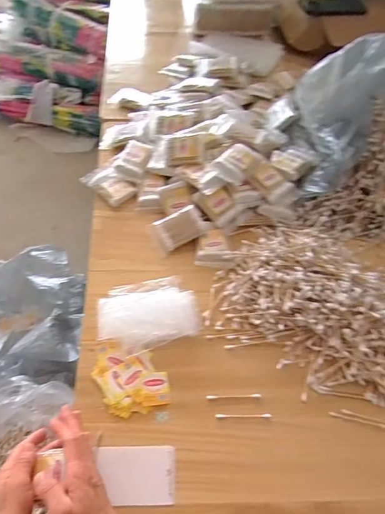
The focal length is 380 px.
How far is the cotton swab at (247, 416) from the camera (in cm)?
46.7
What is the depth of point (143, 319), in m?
0.529
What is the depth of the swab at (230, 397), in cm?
47.9
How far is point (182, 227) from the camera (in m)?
0.587
